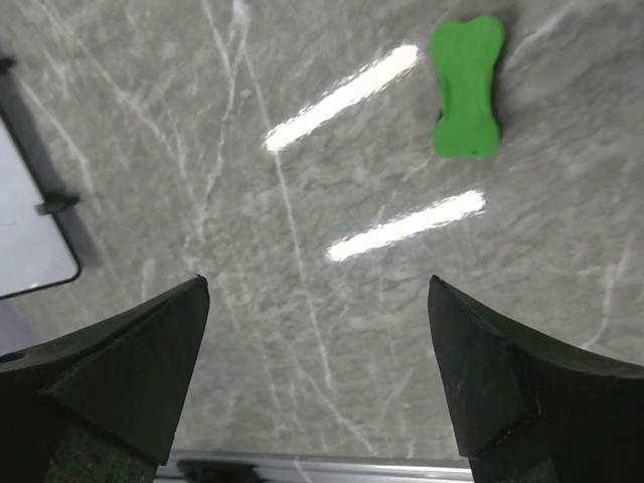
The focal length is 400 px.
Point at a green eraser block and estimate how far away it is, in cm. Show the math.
Position in the image: (464, 47)
Endpoints: (467, 22), (467, 156)
Size in pixels = 156 − 22 = 134 px
True size ≈ 6.9 cm
Distance from the camera = focal length × true size / size in pixels = 400 × 6.9 / 134 = 20.6 cm
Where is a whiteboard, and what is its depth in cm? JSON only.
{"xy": [36, 259], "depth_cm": 47.0}
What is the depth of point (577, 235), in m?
0.24
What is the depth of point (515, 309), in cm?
28.3
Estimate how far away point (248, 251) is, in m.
0.37
